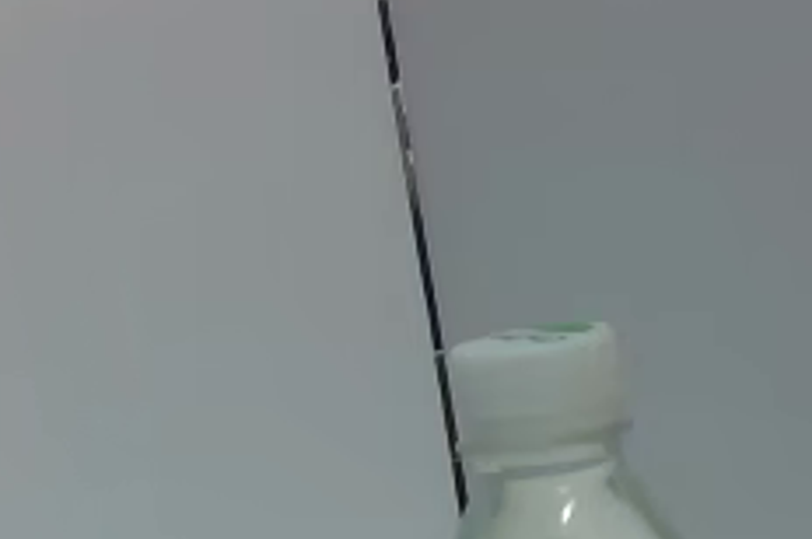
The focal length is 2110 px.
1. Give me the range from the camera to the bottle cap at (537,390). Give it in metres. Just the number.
0.374
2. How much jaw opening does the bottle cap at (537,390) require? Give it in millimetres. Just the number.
21
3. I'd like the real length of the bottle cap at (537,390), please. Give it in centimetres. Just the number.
3.1
